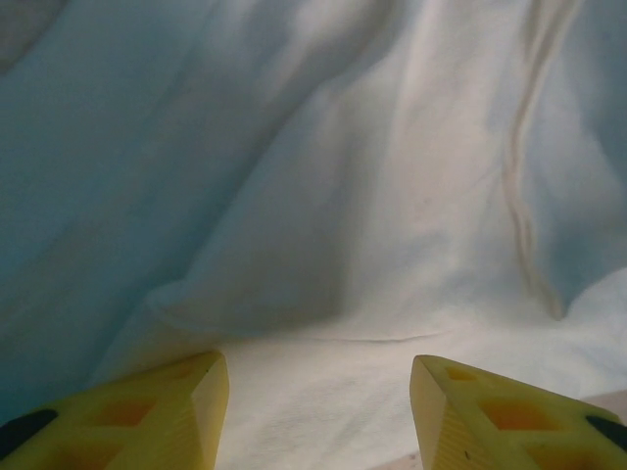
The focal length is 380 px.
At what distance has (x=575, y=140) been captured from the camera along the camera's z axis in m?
0.171

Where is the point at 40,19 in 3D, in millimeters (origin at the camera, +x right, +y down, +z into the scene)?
(-48, -38, 67)

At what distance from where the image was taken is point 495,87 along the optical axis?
5.33 inches

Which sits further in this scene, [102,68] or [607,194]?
[607,194]

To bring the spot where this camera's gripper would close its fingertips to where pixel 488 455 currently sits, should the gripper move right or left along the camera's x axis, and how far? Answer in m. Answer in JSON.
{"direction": "right", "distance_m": 0.024}

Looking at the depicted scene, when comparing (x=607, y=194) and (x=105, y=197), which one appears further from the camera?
(x=607, y=194)

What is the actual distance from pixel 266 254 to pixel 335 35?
2.34 inches

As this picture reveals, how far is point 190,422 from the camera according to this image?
70 mm

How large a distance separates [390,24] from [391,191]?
0.047 m

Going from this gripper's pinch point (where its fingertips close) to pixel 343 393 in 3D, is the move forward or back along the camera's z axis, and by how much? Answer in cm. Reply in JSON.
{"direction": "forward", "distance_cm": 2.6}

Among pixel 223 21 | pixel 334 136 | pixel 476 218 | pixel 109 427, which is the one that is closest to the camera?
pixel 109 427

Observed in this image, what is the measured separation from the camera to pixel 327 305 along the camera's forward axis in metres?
0.111

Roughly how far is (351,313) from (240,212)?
4.7cm

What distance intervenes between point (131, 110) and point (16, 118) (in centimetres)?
1.9

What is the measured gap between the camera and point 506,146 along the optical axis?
0.145 meters

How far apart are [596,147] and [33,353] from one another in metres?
0.230

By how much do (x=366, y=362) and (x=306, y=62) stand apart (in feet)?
0.299

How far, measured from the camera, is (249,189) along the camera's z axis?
93mm

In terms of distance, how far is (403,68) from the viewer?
0.367ft

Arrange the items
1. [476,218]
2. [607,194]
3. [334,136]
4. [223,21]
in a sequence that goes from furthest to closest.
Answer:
[607,194]
[476,218]
[334,136]
[223,21]

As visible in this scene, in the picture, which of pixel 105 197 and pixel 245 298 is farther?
pixel 245 298

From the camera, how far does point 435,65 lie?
118 millimetres

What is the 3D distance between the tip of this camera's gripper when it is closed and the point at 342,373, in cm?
2.7

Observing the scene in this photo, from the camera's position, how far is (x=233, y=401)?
98 mm

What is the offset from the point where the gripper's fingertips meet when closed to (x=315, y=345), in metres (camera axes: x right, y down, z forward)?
(-0.001, -0.002, 0.017)

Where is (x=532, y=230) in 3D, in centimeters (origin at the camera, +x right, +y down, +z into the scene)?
(9.5, -0.2, 16.5)

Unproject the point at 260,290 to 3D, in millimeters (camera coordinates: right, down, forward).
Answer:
(-14, 15, 99)
